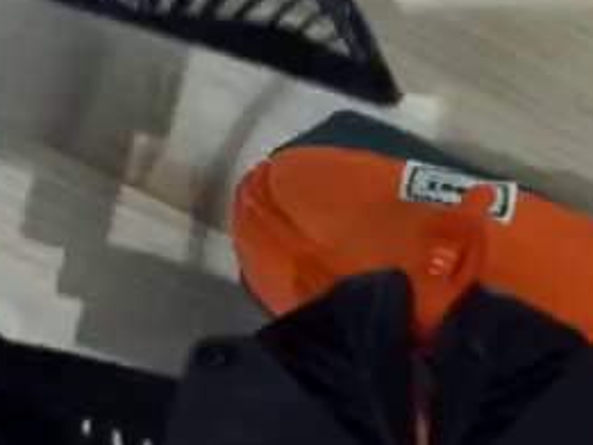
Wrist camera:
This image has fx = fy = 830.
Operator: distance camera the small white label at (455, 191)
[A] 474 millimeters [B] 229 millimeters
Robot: B
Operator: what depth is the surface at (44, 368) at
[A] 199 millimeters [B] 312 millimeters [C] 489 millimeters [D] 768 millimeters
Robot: A
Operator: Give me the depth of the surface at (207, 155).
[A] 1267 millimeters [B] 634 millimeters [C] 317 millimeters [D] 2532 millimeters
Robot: C
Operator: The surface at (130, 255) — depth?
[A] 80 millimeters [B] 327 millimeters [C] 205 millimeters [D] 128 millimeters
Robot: B
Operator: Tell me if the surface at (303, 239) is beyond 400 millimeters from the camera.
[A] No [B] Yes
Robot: A
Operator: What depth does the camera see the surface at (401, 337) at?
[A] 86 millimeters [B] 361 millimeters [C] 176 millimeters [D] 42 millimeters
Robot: C
